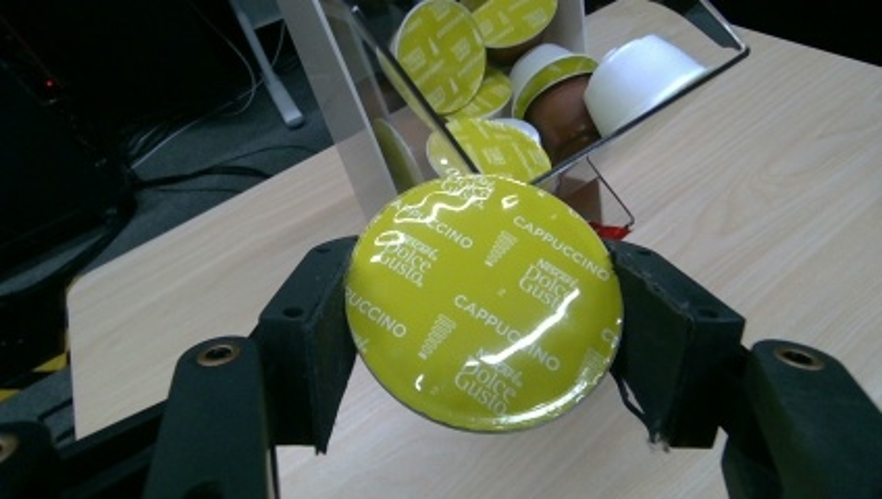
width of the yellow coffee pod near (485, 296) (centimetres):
5.2
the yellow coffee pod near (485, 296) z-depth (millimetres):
83
